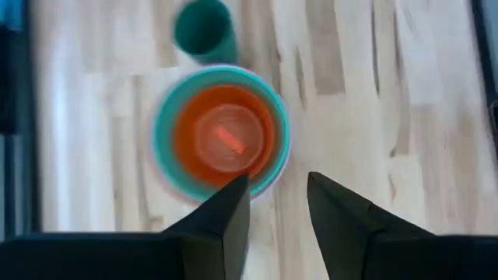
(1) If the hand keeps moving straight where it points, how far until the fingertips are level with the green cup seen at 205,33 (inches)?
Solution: About 12.0in along the axis.
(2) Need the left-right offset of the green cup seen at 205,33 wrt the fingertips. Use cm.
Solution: It's 8.0cm left.
